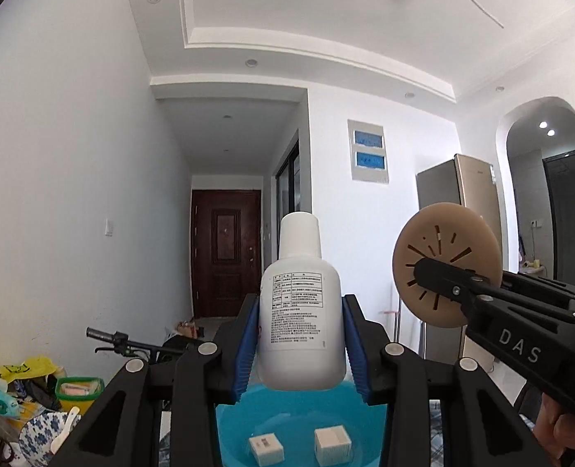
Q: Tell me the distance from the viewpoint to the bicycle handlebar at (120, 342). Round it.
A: That's 0.7 metres.
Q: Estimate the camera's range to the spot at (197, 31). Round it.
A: About 1.6 metres from the camera.
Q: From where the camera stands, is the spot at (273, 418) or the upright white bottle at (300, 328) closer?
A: The upright white bottle at (300, 328) is closer.
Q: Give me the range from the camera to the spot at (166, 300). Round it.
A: I'd say 2.6 metres.
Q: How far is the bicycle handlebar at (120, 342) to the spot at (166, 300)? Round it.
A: Straight line: 2.1 metres.
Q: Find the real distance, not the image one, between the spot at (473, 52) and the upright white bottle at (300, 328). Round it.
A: Close to 2.8 metres.
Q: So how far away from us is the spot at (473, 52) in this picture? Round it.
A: Roughly 1.4 metres.
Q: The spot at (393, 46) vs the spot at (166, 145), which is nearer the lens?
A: The nearer one is the spot at (393, 46).
